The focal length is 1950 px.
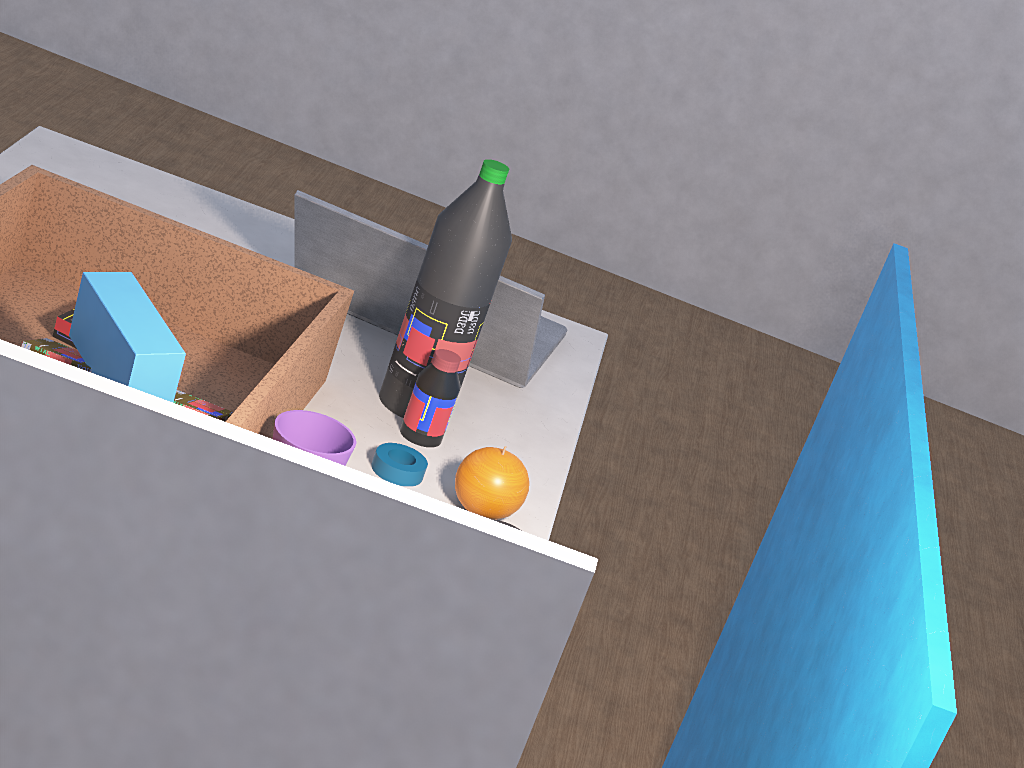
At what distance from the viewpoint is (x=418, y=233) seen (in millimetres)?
5085

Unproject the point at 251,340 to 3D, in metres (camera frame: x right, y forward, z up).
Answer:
(-0.300, 2.245, 0.050)

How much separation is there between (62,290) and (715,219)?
10.238 feet

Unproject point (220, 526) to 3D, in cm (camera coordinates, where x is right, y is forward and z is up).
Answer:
(-20.6, 137.8, -10.1)

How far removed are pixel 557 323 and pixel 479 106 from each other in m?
2.679

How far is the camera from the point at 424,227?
5136mm

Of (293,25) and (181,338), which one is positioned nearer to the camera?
(181,338)

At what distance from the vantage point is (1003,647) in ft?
13.418

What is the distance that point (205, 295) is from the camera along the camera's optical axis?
7.333 ft

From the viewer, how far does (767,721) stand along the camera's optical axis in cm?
220.5

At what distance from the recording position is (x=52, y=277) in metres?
2.264

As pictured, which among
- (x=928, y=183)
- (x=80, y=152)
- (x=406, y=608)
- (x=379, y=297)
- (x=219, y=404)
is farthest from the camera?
(x=928, y=183)

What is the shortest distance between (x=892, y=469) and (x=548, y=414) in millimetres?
498

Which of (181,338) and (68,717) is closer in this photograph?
(68,717)

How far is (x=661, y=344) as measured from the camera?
4.948 metres

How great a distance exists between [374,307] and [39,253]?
41.0 cm

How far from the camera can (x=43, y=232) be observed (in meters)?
2.247

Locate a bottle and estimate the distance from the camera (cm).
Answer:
(432, 400), 216.9 cm
